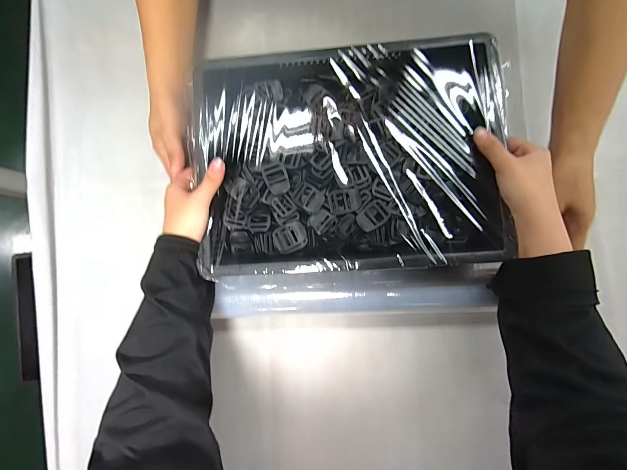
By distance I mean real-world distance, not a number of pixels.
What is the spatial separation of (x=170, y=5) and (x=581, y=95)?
46.3cm

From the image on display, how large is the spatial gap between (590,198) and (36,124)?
2.384 feet

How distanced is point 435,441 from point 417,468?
0.045 meters

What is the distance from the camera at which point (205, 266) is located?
0.327m

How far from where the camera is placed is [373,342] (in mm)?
425

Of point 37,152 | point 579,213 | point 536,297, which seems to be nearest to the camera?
point 536,297

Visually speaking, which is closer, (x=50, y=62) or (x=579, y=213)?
(x=579, y=213)

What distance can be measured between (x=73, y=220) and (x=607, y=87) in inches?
26.89

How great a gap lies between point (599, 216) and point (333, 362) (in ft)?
1.407

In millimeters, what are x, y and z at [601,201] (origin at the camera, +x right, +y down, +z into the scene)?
(409, -47, 425)

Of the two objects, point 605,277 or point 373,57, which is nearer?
point 373,57

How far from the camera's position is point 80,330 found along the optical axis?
0.455 meters

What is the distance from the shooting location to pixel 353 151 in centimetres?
35.7

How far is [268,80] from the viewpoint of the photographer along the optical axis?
34.9 centimetres

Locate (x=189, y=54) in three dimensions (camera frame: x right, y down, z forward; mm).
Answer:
(-154, -224, 371)

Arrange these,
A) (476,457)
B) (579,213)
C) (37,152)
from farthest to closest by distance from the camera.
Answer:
1. (37,152)
2. (476,457)
3. (579,213)

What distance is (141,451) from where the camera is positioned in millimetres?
241

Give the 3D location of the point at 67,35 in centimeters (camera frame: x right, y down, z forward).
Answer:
(-38.5, -31.4, 46.8)

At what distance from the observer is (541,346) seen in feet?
0.877

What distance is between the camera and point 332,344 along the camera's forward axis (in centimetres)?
42.4

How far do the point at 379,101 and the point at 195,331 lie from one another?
322mm

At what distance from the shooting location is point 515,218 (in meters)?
0.305

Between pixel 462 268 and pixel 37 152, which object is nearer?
pixel 462 268
